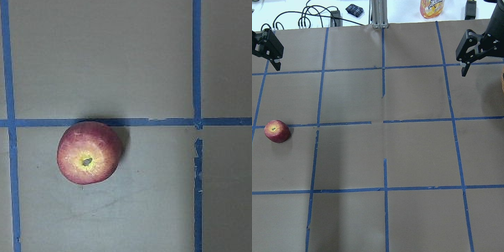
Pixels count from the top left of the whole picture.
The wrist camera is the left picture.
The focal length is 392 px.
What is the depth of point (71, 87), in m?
0.490
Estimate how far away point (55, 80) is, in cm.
48.9
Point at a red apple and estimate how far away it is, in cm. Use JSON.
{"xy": [88, 154], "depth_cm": 44.5}
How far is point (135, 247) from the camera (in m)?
0.522
